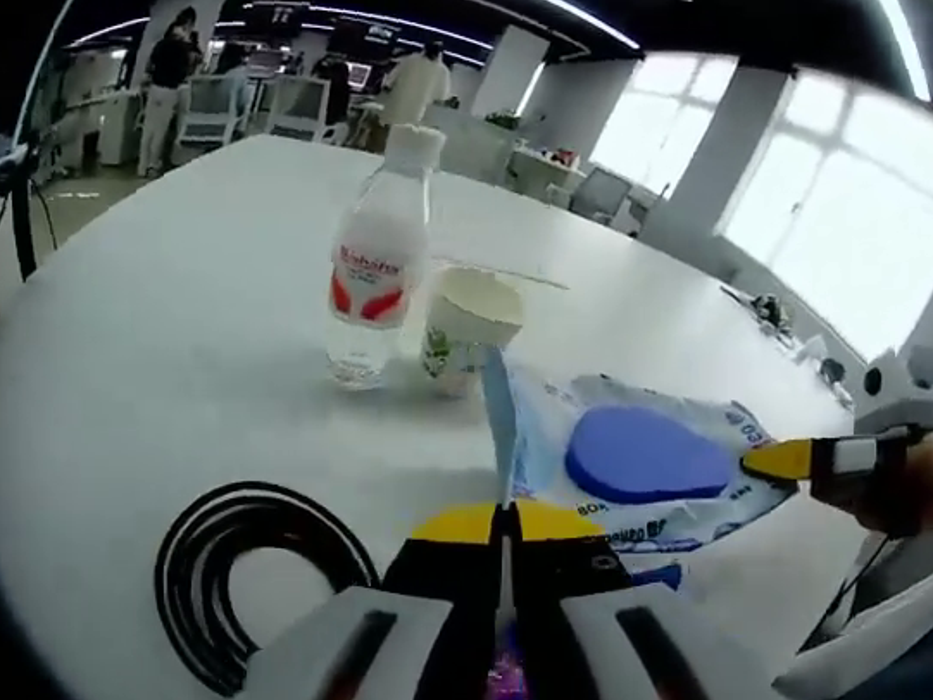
Not the length, the width: how wide is the paper cup at (473,318), in cm? Around 5.8 centimetres across.
At what distance from the camera does the paper cup at (473,318) appear, in cm? 22.8 centimetres from the camera.
The paper cup at (473,318) length, in cm? 9.5 centimetres, roughly.
